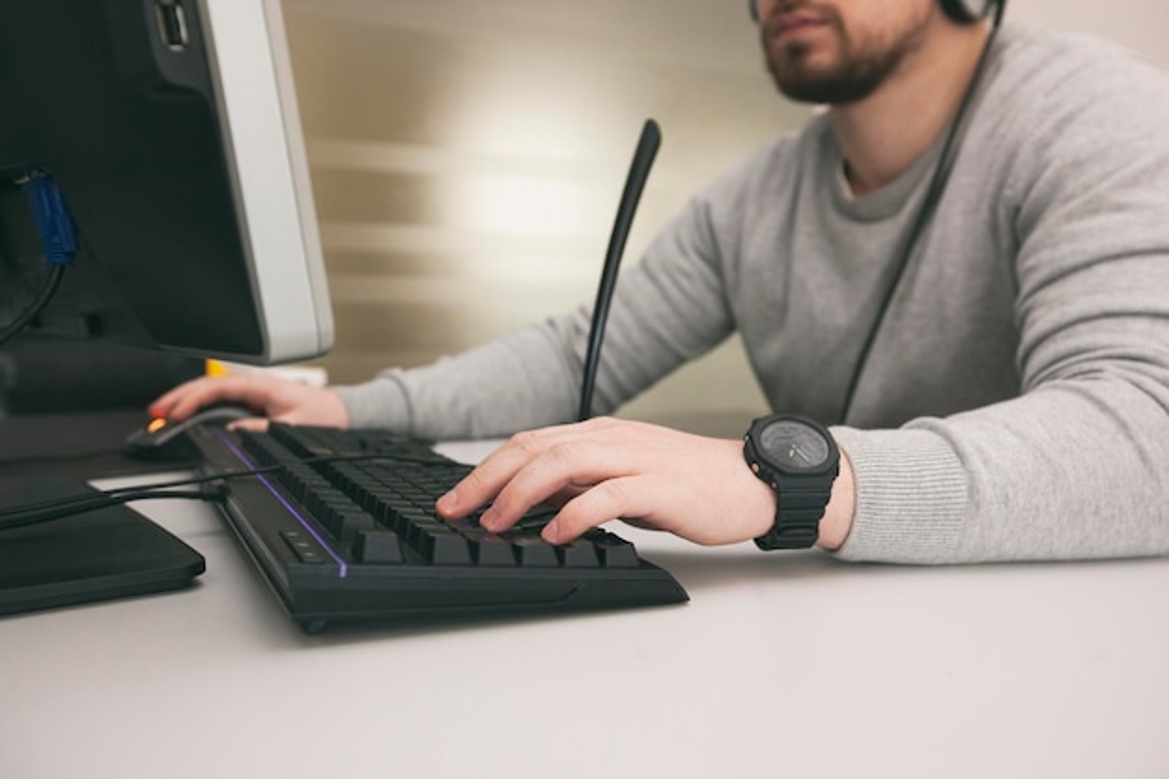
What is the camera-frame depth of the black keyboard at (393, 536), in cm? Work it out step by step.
Opposite edges: (191, 434), (684, 602)
True span parallel to the image plane ~ 23.8 cm
Span in the image = sqrt((684 - 191)**2 + (602 - 434)**2) = 521 px
Focal length ~ 930 px
Depth = focal length * true span / span in the image = 930 * 23.8 / 521 = 42.5 cm
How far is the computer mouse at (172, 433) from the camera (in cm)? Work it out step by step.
Opposite edges: (124, 444), (253, 415)
True span parallel to the image plane ~ 11.6 cm
Span in the image = sqrt((253 - 124)**2 + (444 - 415)**2) = 132 px
Depth = focal length * true span / span in the image = 930 * 11.6 / 132 = 81.7 cm
